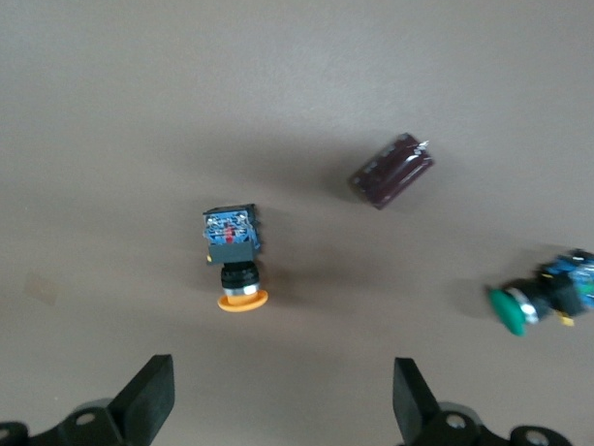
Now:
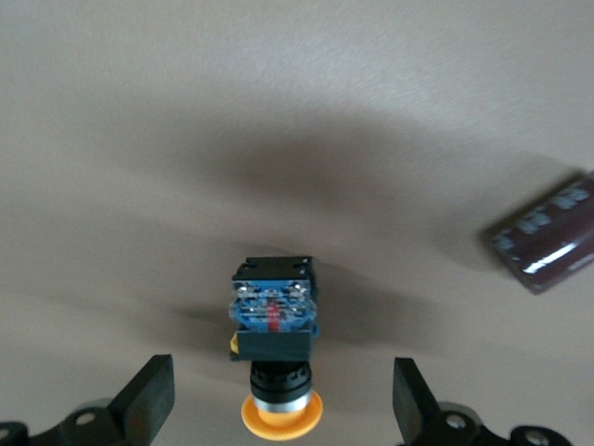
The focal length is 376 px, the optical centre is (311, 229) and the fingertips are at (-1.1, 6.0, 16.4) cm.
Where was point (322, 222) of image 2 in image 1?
[257, 182]
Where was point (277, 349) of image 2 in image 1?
[233, 254]
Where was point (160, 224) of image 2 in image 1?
[162, 191]
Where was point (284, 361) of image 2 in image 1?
[238, 262]
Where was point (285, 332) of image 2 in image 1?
[236, 243]
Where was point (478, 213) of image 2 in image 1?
[347, 167]
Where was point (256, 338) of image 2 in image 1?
[220, 249]
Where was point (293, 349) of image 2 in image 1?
[242, 253]
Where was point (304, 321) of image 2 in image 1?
[246, 235]
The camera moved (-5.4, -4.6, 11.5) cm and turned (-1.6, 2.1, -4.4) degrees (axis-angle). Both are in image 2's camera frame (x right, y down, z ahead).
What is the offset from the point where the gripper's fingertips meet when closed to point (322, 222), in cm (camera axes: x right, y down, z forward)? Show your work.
Same point in image 1: (257, 182)
Lens distortion: small
Without the rotation = (257, 182) rotated by (1.6, -2.1, 4.4) degrees = (247, 166)
Shift in x = 247 - 322 = -75 px
Pixels from centre = 247 - 311 = -64 px
Depth = (focal length * move right - pixels from centre * move ahead) / shift = (376 * (-5.4) - (-64) * 11.5) / (-75) = (-2030.4 - (-736)) / (-75) = -1294.4 / (-75) = 17.3 cm
Right of the camera = (x - centre x) * depth / focal length = (322 - 311) * 17.3 / 376 = 0.5 cm
Down from the camera = (y - centre y) * depth / focal length = (222 - 229) * 17.3 / 376 = -0.3 cm
From the fingertips = (right, down, depth) - fingertips = (0.5, -0.3, 17.3) - (-1.1, 6.0, 16.4) = (1.6, -6.3, 0.9) cm
Between the fingers? no
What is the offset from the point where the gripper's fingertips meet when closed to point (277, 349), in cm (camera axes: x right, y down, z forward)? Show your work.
Same point in image 1: (233, 254)
Lens distortion: small
Without the rotation = (233, 254) rotated by (1.6, -2.1, 4.4) degrees = (217, 237)
Shift in y = 237 - 349 = -112 px
Pixels from centre = 237 - 229 = 8 px
Depth = (focal length * move down - pixels from centre * move ahead) / shift = (376 * (-4.6) - 8 * 11.5) / (-112) = (-1729.6 - 92) / (-112) = -1821.6 / (-112) = 16.3 cm
Right of the camera = (x - centre x) * depth / focal length = (277 - 311) * 16.3 / 376 = -1.5 cm
Down from the camera = (y - centre y) * depth / focal length = (349 - 229) * 16.3 / 376 = 5.2 cm
From the fingertips = (right, down, depth) - fingertips = (-1.5, 5.2, 16.3) - (-1.1, 6.0, 16.4) = (-0.4, -0.8, -0.1) cm
Between the fingers? yes
